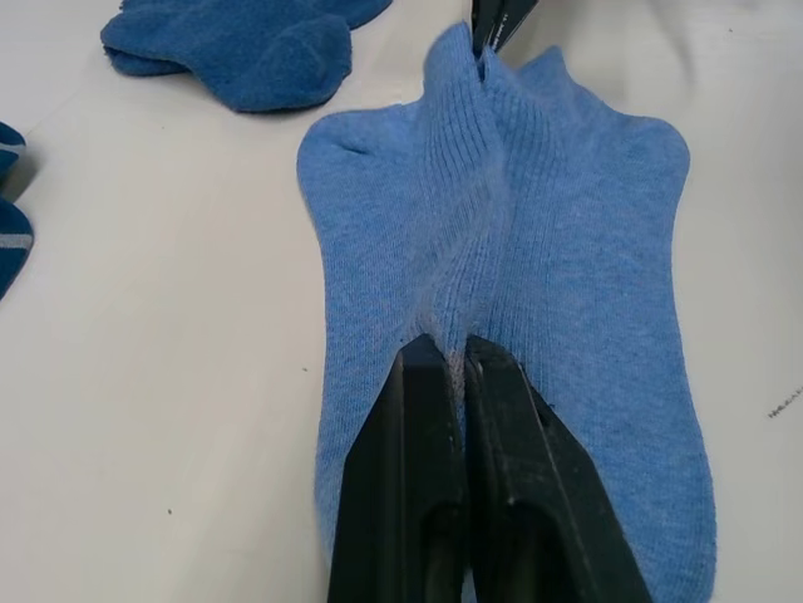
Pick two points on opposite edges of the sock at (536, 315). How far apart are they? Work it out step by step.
Actual span ≈ 9.3 cm
Edge pixels: (328, 328), (672, 308)
Apparent span = √((672 − 328)² + (328 − 308)²) = 345 px
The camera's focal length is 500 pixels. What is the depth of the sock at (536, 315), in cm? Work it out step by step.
Distance from the camera = focal length × actual span / apparent span = 500 × 9.3 / 345 = 13.5 cm
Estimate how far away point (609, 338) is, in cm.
12.1
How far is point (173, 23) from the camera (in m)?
0.272
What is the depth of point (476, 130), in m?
0.138
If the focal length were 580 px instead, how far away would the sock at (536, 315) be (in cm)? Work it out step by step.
Distance from the camera = focal length × actual span / apparent span = 580 × 9.3 / 345 = 15.6 cm
